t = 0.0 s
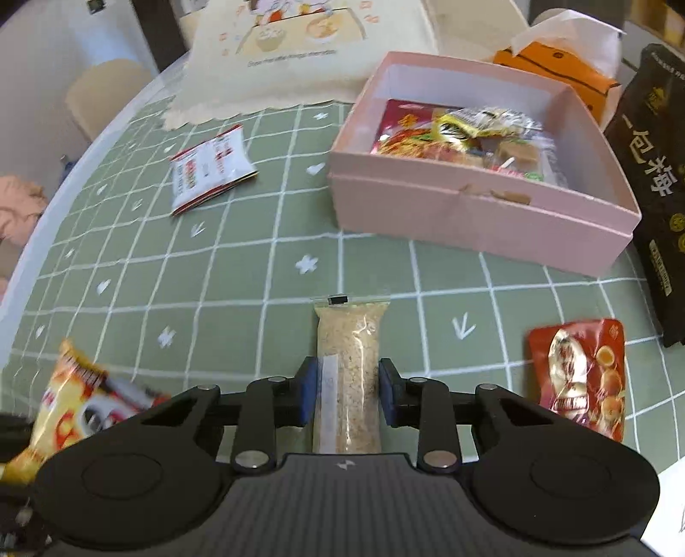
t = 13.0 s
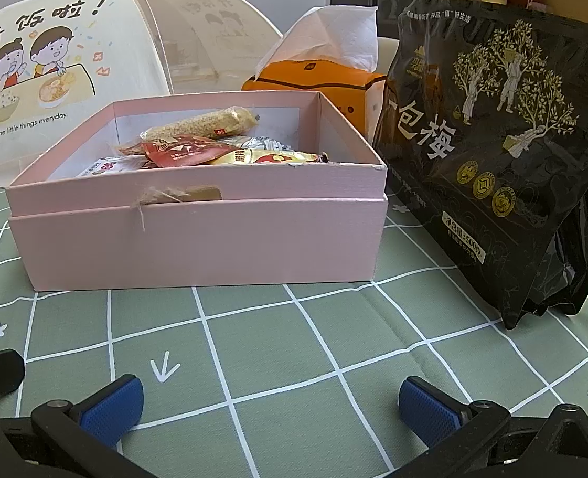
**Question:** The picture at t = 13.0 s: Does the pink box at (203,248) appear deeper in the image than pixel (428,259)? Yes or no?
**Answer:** No.

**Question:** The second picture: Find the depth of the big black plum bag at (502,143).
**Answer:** 7.5 in.

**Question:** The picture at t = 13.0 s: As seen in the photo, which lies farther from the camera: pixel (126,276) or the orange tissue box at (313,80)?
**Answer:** The orange tissue box at (313,80).

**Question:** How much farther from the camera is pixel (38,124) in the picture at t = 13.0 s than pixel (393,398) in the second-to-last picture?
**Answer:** 9.7 in.

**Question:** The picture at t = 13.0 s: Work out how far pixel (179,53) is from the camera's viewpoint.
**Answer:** 23.2 in.

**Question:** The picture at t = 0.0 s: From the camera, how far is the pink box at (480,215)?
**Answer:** 6.8 in.

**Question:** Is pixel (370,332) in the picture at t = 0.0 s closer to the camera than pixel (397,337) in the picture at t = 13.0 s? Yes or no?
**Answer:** Yes.

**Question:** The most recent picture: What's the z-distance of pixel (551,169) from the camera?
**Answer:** 6.1 in.

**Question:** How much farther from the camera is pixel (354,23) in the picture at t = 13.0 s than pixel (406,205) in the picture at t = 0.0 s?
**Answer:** 6.0 in.

